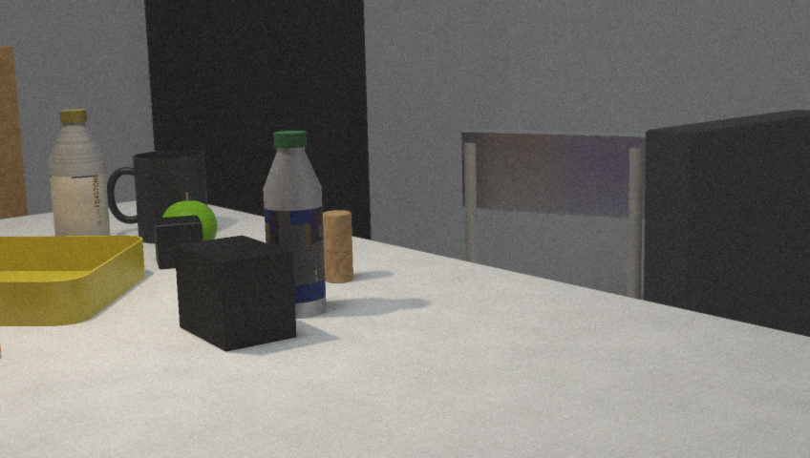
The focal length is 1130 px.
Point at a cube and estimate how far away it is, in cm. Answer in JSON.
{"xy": [174, 235], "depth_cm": 128.1}
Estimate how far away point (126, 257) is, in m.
1.187
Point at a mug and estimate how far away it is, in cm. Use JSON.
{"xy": [159, 186], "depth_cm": 141.4}
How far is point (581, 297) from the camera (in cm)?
111.5
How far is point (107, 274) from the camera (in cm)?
113.0
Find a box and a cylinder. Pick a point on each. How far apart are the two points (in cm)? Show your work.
Box: pixel (236, 291), depth ≈ 96.2 cm
Cylinder: pixel (338, 246), depth ≈ 118.9 cm
Offset in the image plane ≈ 8.1 cm
Depth offset = 118.9 - 96.2 = 22.7 cm
Total distance = √(offset in the image plane² + depth offset²) = √(8.1² + 22.7²) = 24.1 cm
